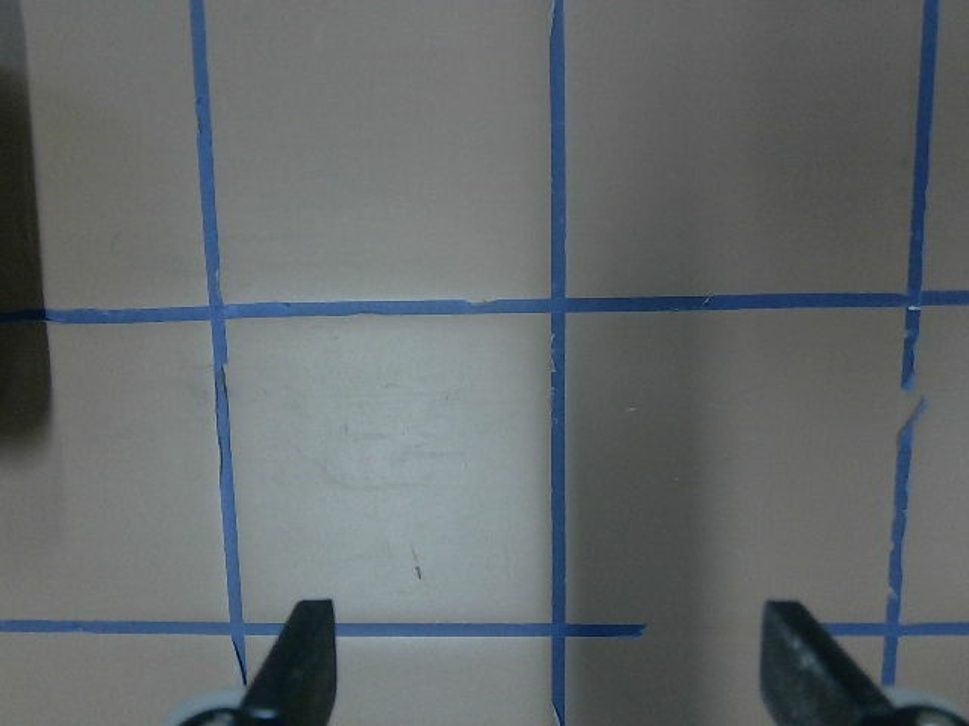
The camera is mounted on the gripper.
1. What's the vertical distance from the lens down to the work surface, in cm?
48.9 centimetres
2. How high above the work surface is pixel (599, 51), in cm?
0.0 centimetres
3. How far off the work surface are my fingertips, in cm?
33.7 centimetres
